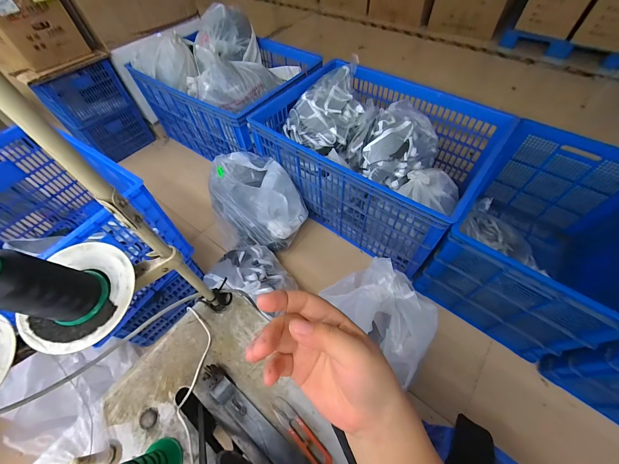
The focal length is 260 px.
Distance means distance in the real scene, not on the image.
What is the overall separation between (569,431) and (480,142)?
1268mm

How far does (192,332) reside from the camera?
19.60 inches

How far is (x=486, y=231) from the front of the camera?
3.884 ft

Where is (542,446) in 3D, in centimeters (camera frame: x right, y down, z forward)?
(94.0, 86.5, 105.6)

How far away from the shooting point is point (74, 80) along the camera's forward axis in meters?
1.503

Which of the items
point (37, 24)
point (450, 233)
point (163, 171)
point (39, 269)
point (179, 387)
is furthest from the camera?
point (163, 171)

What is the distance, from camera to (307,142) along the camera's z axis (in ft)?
4.554

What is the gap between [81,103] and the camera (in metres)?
1.574

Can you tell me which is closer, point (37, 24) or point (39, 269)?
point (39, 269)

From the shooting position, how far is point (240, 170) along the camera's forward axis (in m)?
1.293

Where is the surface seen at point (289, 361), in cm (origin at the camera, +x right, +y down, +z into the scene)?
(-1.7, 11.1, 22.3)

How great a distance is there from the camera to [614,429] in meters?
1.012

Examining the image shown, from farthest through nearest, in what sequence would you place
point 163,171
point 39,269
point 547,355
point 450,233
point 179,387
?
point 163,171 → point 547,355 → point 450,233 → point 179,387 → point 39,269

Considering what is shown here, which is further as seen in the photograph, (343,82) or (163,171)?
(163,171)

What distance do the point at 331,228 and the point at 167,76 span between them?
1.356 metres

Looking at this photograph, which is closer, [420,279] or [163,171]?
[420,279]

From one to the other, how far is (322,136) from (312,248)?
1.977 ft

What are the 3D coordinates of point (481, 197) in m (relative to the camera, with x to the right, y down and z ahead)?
(0.929, -0.186, 1.412)

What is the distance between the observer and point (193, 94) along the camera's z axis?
64.11 inches

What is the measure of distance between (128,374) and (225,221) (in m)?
0.953

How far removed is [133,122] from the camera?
1.828 meters

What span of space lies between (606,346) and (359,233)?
0.907 m

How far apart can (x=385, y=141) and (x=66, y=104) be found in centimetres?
181.3
